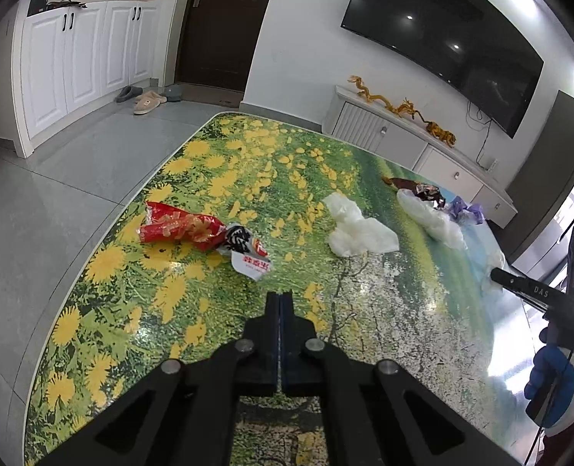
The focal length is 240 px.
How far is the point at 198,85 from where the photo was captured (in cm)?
193.4

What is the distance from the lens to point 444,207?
0.342m

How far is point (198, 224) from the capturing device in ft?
0.505

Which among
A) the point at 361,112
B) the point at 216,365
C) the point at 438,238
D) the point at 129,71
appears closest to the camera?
the point at 216,365

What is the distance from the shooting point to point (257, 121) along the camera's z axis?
0.353 m

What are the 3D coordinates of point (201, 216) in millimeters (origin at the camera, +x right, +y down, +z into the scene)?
(-60, -12, 158)

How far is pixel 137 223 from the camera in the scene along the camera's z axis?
0.163 metres

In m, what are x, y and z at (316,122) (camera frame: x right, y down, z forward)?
(0.213, -0.797, 1.554)

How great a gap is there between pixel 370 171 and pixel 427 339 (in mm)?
251

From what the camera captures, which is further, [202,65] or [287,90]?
[202,65]

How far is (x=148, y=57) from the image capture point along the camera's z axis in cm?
148.3

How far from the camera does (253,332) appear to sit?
89 millimetres

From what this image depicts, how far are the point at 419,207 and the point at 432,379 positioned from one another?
0.201 meters

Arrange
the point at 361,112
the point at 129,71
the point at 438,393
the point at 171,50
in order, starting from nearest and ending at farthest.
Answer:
the point at 438,393, the point at 361,112, the point at 129,71, the point at 171,50

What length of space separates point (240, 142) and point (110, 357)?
0.275 m

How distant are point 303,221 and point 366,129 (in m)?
1.274

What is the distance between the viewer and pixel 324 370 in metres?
0.068

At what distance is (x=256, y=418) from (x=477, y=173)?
188.0cm

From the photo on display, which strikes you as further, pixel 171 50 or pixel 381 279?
pixel 171 50

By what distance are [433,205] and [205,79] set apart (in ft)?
8.022

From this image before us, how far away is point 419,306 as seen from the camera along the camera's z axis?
0.183 m

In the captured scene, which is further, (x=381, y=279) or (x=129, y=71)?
(x=129, y=71)

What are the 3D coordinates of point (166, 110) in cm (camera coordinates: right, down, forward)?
(-85.7, -89.0, 137.3)
